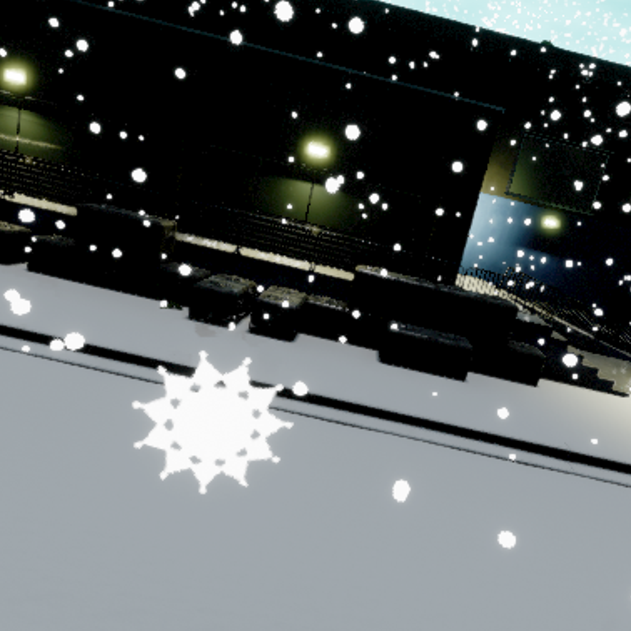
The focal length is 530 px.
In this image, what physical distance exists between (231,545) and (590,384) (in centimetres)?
1141

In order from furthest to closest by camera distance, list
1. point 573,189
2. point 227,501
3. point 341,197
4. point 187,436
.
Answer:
point 573,189, point 341,197, point 227,501, point 187,436

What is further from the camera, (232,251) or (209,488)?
(232,251)

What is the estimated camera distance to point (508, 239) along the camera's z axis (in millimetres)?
22473

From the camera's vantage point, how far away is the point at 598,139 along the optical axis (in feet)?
21.3

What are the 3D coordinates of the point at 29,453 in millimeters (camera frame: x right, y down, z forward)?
(-3169, 1564, 6316)

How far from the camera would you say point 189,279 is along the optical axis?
13.0 meters

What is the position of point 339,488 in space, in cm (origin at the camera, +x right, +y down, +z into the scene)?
(33, 222, 674)

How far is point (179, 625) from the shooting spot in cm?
427

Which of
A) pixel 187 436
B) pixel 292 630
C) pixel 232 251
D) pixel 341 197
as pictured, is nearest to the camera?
pixel 187 436

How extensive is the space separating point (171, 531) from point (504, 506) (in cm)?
440

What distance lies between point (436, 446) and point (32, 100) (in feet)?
45.9

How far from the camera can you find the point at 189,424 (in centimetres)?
63

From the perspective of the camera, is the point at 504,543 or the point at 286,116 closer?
the point at 504,543

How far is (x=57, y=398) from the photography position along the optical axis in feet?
25.6

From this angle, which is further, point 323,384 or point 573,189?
point 573,189

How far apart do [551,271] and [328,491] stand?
19336 millimetres

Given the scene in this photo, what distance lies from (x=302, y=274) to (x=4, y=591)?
10.1 meters

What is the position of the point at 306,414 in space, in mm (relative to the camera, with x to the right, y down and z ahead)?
(-112, 1650, 8785)

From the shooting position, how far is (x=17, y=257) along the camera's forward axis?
13770mm

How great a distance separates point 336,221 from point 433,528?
10.3 metres

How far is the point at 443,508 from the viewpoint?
670 cm

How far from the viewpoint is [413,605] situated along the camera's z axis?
487cm
